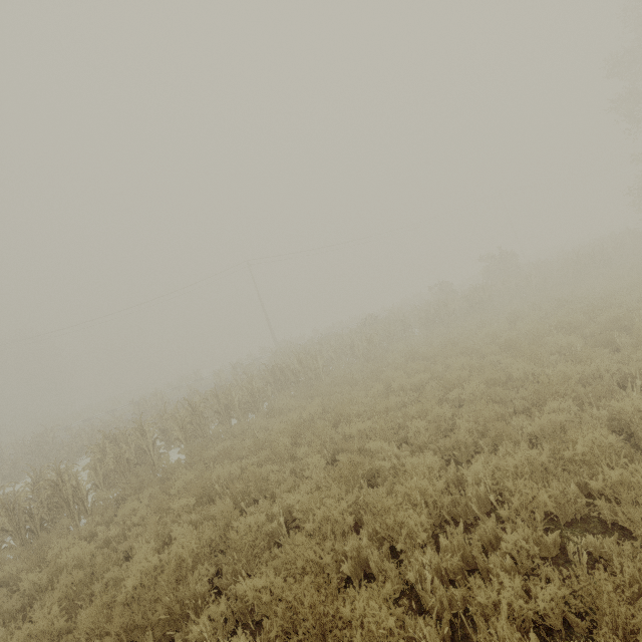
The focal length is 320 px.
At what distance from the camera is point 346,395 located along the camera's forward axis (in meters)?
10.5

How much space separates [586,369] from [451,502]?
444cm

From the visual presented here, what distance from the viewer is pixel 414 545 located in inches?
165

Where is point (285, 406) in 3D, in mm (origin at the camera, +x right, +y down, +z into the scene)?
(-1323, 3187, 11930)

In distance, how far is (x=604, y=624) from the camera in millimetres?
2393

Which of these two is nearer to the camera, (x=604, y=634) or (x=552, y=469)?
(x=604, y=634)

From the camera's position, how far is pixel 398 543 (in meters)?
4.16

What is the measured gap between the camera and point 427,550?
3645 millimetres

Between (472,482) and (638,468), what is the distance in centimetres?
183

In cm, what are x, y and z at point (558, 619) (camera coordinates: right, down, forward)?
(204, 257, 276)

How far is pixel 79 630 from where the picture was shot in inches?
165

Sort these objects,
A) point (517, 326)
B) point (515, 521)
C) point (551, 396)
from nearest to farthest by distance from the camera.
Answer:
point (515, 521) < point (551, 396) < point (517, 326)

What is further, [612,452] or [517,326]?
[517,326]

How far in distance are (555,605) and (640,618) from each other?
23.7 inches

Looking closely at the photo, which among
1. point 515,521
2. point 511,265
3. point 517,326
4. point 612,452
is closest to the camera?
point 515,521

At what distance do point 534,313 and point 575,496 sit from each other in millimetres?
10893

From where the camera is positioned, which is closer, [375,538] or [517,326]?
[375,538]

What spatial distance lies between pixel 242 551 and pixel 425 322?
15636 mm

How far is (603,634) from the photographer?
7.97ft

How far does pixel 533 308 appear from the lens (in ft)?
47.2

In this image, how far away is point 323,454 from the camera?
7281 mm

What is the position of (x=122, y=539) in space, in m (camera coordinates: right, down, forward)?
(-4.14, 4.56, 6.71)
